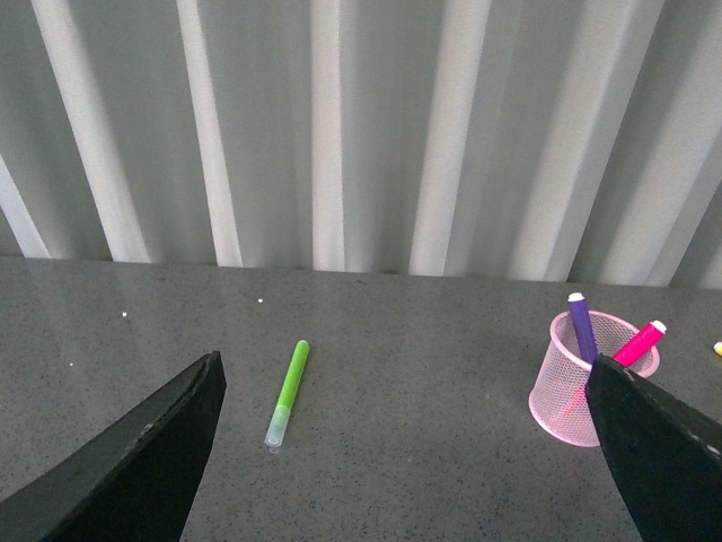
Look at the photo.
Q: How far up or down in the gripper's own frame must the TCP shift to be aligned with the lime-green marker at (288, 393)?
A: Down: 9.8 inches
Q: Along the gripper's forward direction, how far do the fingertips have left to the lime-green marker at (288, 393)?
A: 9.7 inches
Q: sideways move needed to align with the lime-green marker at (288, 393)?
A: Left: 3.1 inches
